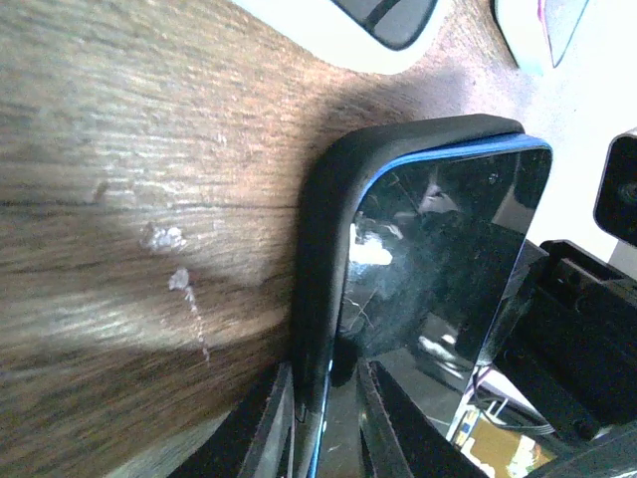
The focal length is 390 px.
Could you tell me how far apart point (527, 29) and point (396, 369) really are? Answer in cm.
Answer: About 10.3 cm.
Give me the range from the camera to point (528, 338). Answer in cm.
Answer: It's about 18.6 cm away.
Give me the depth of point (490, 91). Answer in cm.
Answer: The depth is 13.5 cm.
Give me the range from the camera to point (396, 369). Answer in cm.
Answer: Roughly 11.4 cm from the viewpoint.
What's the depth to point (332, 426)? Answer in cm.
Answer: 9.9 cm.
